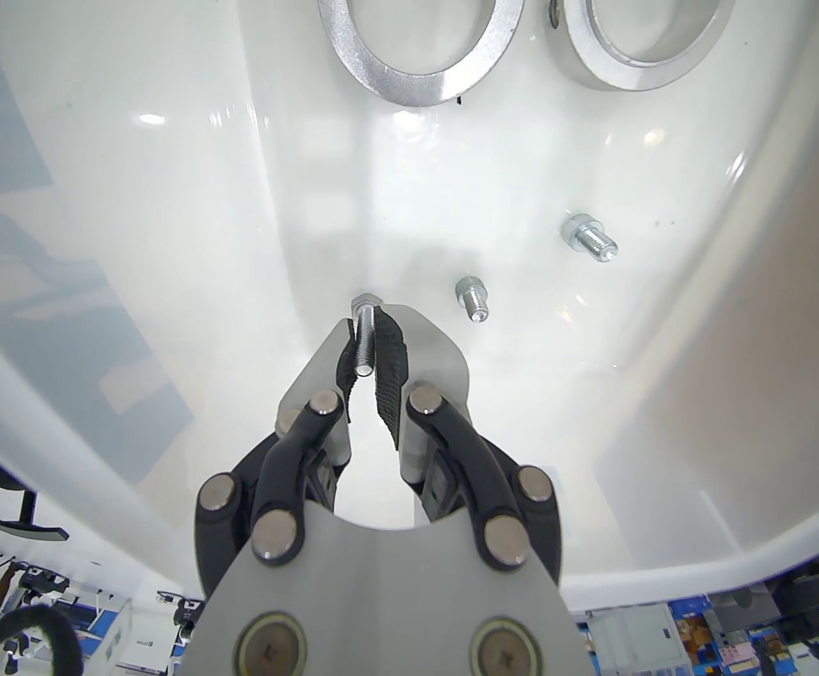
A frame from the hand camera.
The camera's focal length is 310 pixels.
- In the wrist camera's frame, what's the left/right, up/down and forward/back translation from the threaded metal bolt at (365, 303) to the hex bolt at (584, 233)?
A) left by 0.08 meters / up by 0.02 meters / back by 0.03 meters B) right by 0.08 meters / up by 0.02 meters / back by 0.03 meters C) right by 0.08 meters / down by 0.02 meters / back by 0.03 meters D) left by 0.08 meters / down by 0.02 meters / back by 0.03 meters
- B) right by 0.08 meters / up by 0.02 meters / back by 0.03 meters
- Compared with 0.028 meters, is the hex bolt at (584, 233) narrower?
A) No B) Yes
- B) Yes
